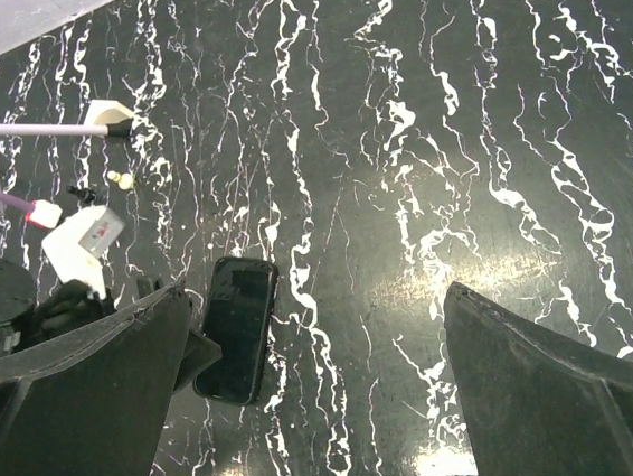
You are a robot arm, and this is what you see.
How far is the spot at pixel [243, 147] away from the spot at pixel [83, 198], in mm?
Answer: 250 mm
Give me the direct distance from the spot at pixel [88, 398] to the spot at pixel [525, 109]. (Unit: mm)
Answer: 445 mm
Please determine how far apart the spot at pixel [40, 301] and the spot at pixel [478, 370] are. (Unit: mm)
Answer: 635 mm
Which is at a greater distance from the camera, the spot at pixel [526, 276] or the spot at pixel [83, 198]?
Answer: The spot at pixel [83, 198]
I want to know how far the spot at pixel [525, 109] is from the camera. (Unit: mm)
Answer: 421 mm
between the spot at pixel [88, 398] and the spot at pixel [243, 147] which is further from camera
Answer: The spot at pixel [243, 147]
